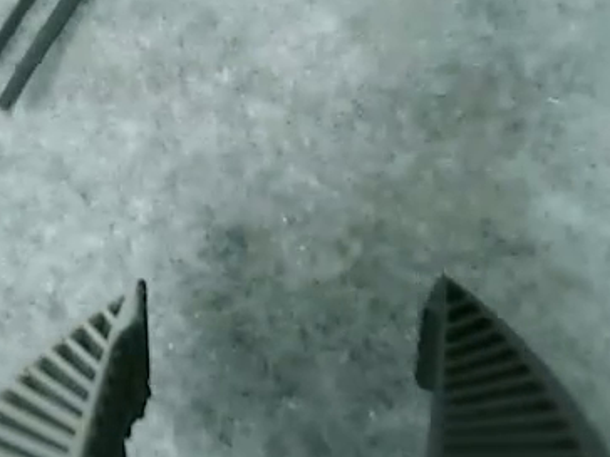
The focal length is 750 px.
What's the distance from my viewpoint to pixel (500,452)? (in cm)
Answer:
I'd estimate 9.1 centimetres.
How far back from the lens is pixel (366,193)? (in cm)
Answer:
Roughly 16.4 centimetres from the viewpoint.
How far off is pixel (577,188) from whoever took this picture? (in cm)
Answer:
It's about 16.1 centimetres away.
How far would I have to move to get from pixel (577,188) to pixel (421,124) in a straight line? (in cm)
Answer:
About 3.4 centimetres.
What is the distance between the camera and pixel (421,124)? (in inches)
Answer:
The depth is 6.6 inches.
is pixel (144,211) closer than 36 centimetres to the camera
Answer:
Yes
